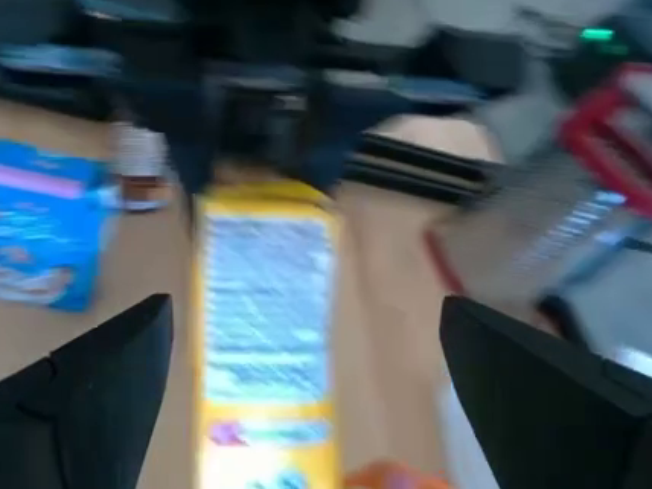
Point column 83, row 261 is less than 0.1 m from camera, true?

no

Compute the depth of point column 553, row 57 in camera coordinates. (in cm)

Depth: 343.7 cm.

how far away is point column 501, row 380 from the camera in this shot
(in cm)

8.9 cm.

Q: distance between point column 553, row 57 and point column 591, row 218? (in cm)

Around 346.2 cm, point to point.

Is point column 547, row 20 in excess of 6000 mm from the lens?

no

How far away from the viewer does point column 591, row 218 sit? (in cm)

Depth: 45.5 cm.

